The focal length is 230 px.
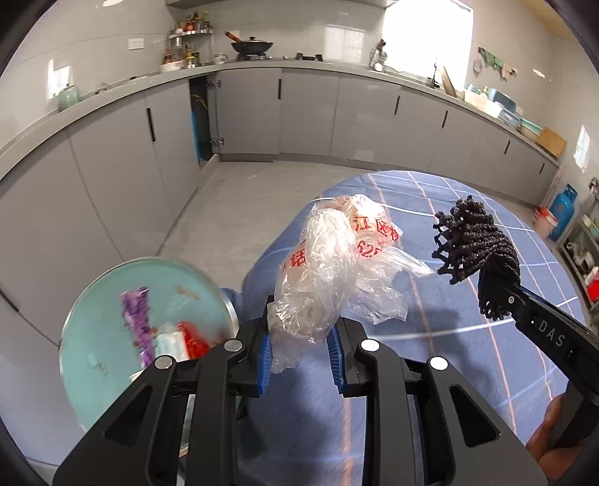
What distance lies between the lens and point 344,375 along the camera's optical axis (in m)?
0.067

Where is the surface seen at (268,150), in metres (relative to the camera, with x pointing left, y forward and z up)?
(0.231, 1.597, 0.704)

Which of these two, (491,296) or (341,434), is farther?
(491,296)

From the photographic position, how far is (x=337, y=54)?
4.717 ft

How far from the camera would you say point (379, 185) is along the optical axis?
33.1cm

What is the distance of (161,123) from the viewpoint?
73.5cm

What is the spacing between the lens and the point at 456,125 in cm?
131.5

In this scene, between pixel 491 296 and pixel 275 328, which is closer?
pixel 275 328

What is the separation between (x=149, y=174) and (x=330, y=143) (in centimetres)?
124.2

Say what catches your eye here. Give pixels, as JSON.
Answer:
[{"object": "pale green bin", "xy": [94, 299]}, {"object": "crumpled clear plastic bag", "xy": [333, 269]}]

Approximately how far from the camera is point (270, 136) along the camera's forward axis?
1513mm

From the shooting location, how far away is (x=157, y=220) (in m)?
0.860

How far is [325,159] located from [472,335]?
166.1cm

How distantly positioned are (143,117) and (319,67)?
110.2 centimetres

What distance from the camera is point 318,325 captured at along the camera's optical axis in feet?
0.277

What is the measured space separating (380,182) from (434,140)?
1610mm

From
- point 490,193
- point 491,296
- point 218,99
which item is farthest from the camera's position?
point 490,193

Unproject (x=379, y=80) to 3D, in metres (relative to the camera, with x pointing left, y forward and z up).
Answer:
(-0.525, 1.176, 1.094)
